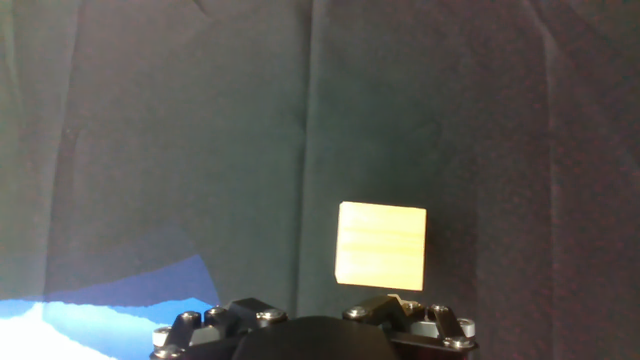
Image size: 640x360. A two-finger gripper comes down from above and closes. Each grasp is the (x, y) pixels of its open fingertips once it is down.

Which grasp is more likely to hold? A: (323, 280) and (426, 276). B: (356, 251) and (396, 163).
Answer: A

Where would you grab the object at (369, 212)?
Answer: [[323, 240], [429, 247]]

